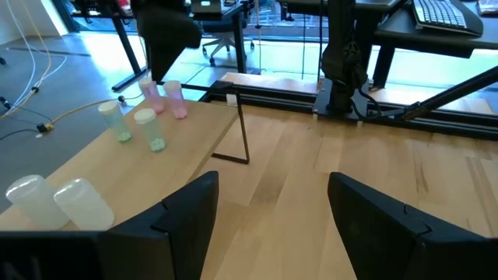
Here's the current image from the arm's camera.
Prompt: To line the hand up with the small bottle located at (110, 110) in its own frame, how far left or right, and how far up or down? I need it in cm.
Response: 21.2 left, 2.3 down

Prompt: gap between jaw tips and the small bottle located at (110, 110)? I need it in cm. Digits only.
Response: 33.1

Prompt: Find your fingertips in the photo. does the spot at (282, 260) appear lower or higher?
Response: lower

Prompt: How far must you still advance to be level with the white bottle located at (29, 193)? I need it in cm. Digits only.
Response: 11.9

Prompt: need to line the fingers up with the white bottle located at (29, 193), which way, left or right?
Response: left

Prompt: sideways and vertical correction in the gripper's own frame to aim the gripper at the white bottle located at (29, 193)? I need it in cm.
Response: 23.2 left, 7.7 down

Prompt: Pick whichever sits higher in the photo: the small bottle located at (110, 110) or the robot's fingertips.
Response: the small bottle located at (110, 110)

